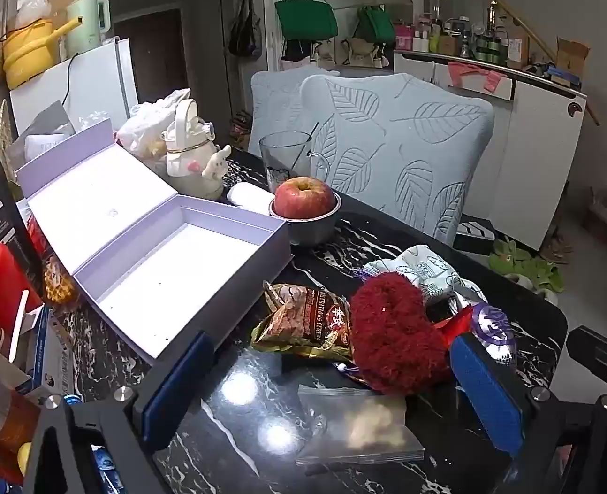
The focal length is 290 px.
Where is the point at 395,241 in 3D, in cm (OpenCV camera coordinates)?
(13.0, -0.8, 39.5)

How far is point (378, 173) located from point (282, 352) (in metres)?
0.426

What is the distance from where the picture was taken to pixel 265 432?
0.208 m

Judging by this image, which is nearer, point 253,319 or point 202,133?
point 253,319

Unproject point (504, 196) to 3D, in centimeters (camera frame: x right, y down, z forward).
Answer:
(111.6, -28.7, 131.0)

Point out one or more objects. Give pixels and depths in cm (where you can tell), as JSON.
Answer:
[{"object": "clear zip bag", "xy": [359, 424]}, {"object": "gold cereal packet", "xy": [302, 320], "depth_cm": 25.8}, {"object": "black marble table", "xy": [237, 471], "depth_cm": 17.9}, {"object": "apple", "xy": [305, 198], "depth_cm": 35.0}, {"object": "white figurine", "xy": [192, 151], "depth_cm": 44.2}, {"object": "glass mug", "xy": [284, 156]}]

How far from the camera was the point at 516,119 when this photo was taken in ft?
3.473

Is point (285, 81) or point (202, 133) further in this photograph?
point (285, 81)

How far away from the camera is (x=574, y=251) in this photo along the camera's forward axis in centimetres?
129.1

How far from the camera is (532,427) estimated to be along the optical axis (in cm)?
4.4

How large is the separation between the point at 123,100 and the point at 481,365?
121.0cm

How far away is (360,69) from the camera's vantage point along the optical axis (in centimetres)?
208.5

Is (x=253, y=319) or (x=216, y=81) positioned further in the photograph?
(x=216, y=81)

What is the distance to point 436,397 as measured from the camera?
214 millimetres

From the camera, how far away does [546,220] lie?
3.821ft

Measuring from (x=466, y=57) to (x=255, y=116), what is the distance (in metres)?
1.220

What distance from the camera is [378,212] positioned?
0.459 metres

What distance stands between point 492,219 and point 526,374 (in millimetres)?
1539
